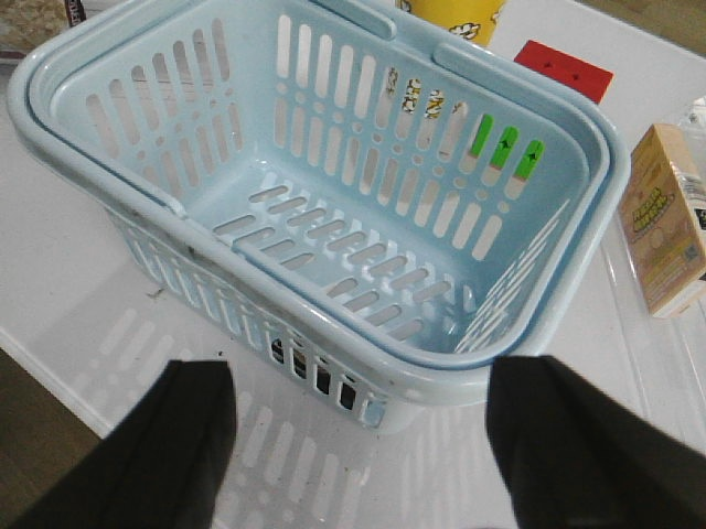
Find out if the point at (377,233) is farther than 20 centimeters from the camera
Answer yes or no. yes
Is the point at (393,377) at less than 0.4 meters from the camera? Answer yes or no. yes
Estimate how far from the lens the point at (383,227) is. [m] 0.49 meters
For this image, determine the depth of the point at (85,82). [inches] 13 inches
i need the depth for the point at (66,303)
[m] 0.43 meters
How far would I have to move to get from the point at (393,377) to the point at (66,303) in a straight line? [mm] 314 millimeters
